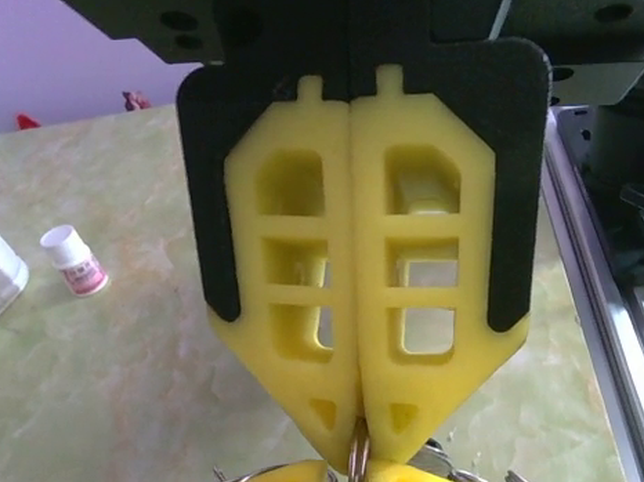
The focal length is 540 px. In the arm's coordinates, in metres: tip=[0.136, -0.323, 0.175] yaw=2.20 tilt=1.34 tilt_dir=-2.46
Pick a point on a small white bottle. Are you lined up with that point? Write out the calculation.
Small white bottle: at (69, 254)
Where the gripper would land, going straight down: (344, 452)
Error right in the image ≈ -0.235 m
Error up in the image ≈ 0.250 m
Image right, in the arm's axes = (cos(yaw), sin(yaw)) = (cos(2.20), sin(2.20)) = (-0.589, 0.808)
Image up, in the arm's axes = (-sin(yaw), cos(yaw)) = (-0.808, -0.589)
Move = error right · image right + error up · image up = -0.235 · (-0.589, 0.808) + 0.250 · (-0.808, -0.589) = (-0.064, -0.337) m
Goal = tip + move = (0.136, -0.323) + (-0.064, -0.337) = (0.072, -0.660) m
Distance to move = √((-0.064)² + (-0.337)²) = 0.343 m
Lined up (within 0.02 m)? 0.343 ≥ 0.02, so no
